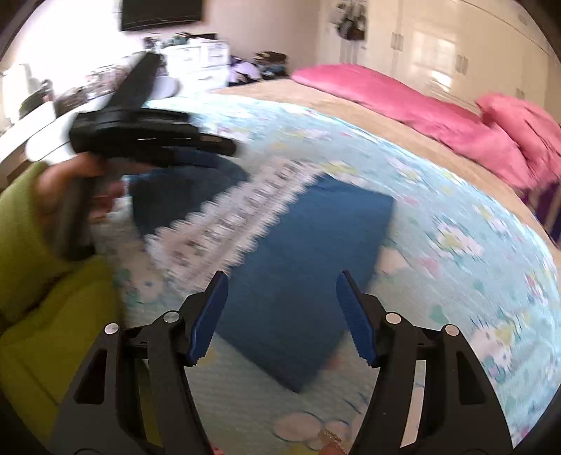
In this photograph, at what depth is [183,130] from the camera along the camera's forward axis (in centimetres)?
15.9

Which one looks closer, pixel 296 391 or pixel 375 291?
pixel 296 391

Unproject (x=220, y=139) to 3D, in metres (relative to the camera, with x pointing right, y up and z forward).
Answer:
(-0.061, 0.083, 0.199)

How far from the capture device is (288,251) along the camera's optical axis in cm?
21.6

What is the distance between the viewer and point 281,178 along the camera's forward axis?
0.943ft

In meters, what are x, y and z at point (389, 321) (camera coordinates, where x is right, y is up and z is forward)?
(0.042, -0.038, 0.069)

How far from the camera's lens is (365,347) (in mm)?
67

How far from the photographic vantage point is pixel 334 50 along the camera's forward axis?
2.569 metres

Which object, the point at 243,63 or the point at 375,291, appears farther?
the point at 243,63

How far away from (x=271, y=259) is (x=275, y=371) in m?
0.105

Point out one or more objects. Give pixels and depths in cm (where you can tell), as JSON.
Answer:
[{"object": "green sleeve", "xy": [35, 263]}, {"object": "cluttered white dresser", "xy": [196, 56], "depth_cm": 126.0}, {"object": "pants", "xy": [298, 263], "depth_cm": 20.6}]

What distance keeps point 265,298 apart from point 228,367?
0.068 metres

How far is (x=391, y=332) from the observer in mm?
64

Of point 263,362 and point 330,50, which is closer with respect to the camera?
point 263,362

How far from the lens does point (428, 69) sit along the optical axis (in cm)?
152.4

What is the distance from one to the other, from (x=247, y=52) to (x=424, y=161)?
241.3cm

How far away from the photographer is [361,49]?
89.37 inches

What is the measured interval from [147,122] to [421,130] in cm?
87.3
